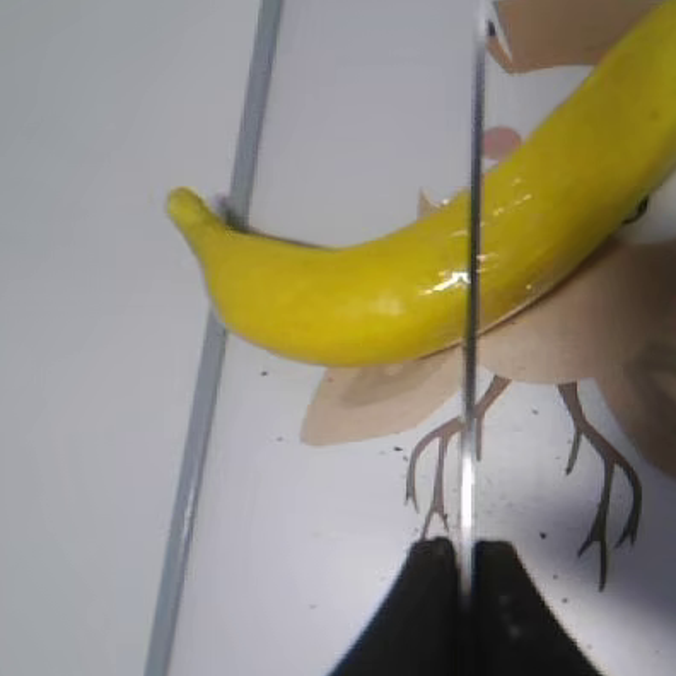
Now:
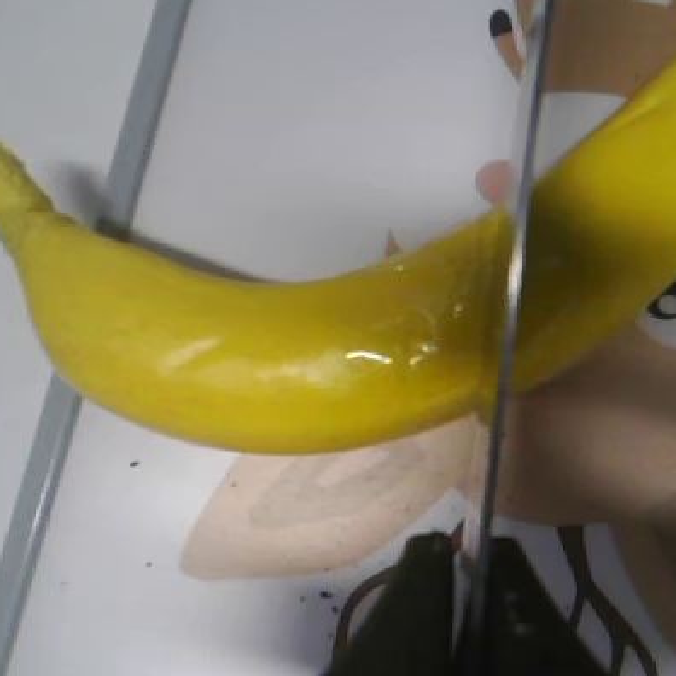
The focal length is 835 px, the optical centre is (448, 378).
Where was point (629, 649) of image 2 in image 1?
[617, 467]
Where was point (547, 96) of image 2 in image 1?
[524, 76]
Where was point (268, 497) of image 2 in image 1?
[356, 384]
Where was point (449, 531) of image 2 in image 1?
[481, 395]
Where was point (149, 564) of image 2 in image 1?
[284, 436]
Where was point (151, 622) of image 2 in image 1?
[288, 475]
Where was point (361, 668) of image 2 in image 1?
on the gripper
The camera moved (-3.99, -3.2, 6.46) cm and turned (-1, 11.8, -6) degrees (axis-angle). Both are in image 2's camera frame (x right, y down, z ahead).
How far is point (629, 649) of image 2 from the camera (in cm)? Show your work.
Same point in image 1: (617, 467)
Lens distortion: small
Without the rotation = (617, 467) rotated by (1, -11.8, 6) degrees = (434, 459)
Disparity in x = 434 - 629 = -195 px
Pixels from centre = 434 - 448 = -14 px
Depth = (focal length * move right - pixels from centre * move ahead) / disparity = (835 * (-3.99) - (-14) * 6.46) / (-195) = (-3331.65 - (-90.44)) / (-195) = -3241.21 / (-195) = 16.6 cm
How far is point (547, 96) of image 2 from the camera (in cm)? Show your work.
Same point in image 1: (524, 76)
Lens distortion: small
Without the rotation = (524, 76) rotated by (1, -11.8, 6) degrees = (384, 60)
Disparity in x = 384 - 547 = -163 px
Pixels from centre = 384 - 448 = -64 px
Depth = (focal length * move right - pixels from centre * move ahead) / disparity = (835 * (-3.99) - (-64) * 6.46) / (-163) = (-3331.65 - (-413.44)) / (-163) = -2918.21 / (-163) = 17.9 cm
